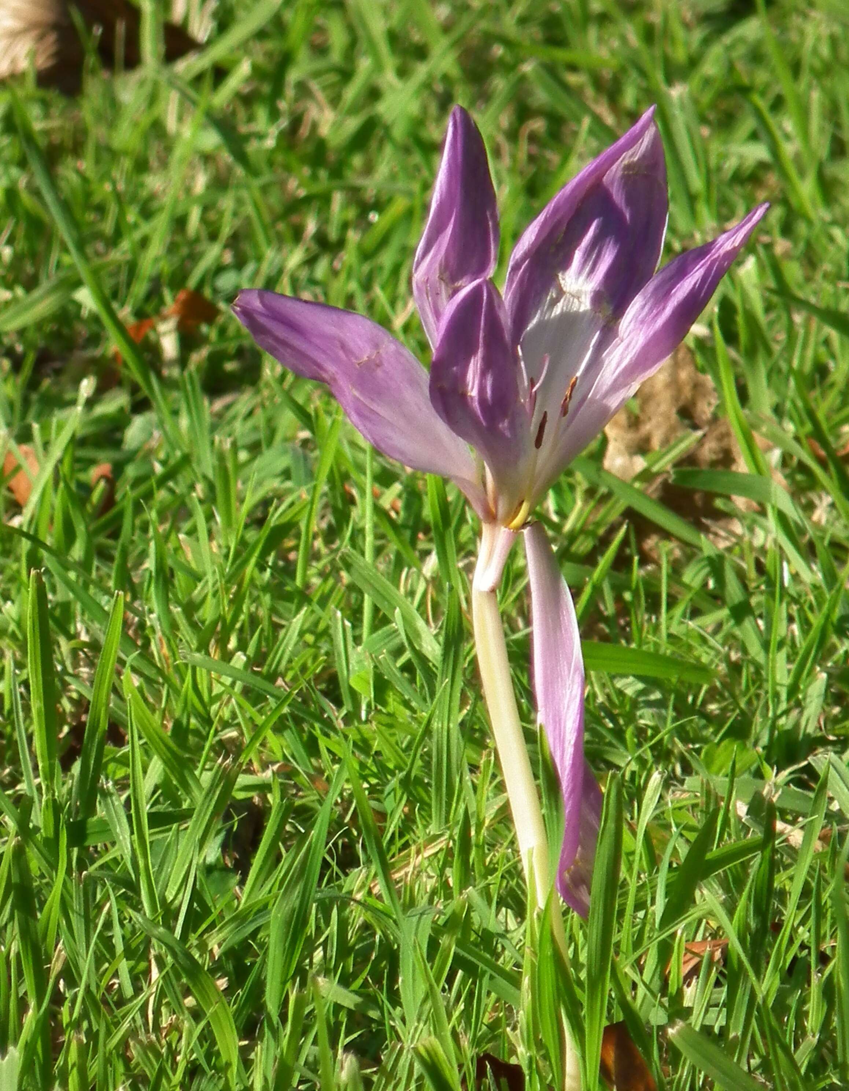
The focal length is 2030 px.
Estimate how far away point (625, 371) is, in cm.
29.9
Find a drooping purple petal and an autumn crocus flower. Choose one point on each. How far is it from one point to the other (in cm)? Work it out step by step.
Drooping purple petal: at (562, 716), depth ≈ 29.9 cm
Autumn crocus flower: at (517, 402), depth ≈ 29.6 cm
Offset across the image ≈ 4.6 cm
Depth offset = 29.9 - 29.6 = 0.3 cm
Straight-line distance = √(offset across the image² + depth offset²) = √(4.6² + 0.3²) = 4.6 cm
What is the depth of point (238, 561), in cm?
42.3
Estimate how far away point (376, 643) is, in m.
0.408
